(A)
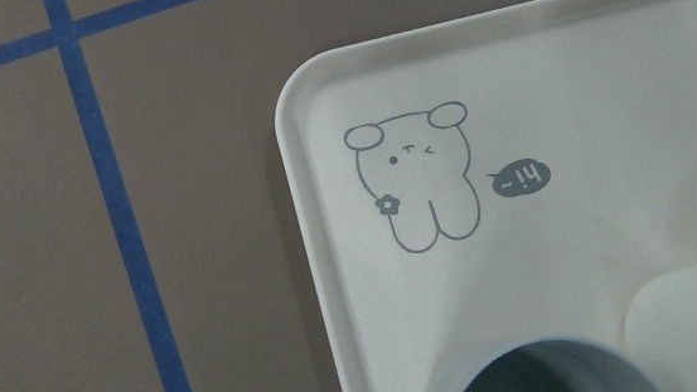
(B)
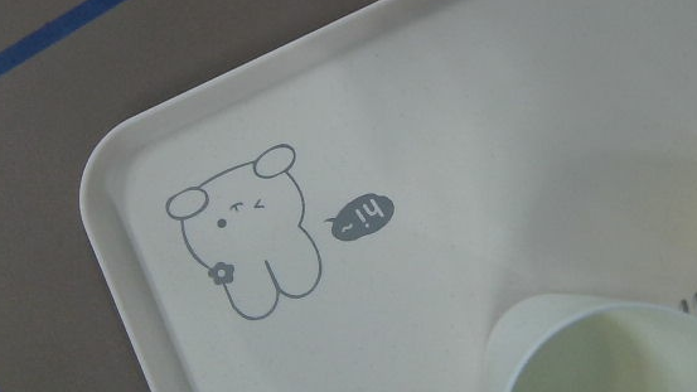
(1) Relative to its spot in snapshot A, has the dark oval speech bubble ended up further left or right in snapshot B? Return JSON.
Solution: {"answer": "left"}
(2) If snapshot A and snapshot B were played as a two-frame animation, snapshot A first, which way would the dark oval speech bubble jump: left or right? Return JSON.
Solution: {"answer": "left"}
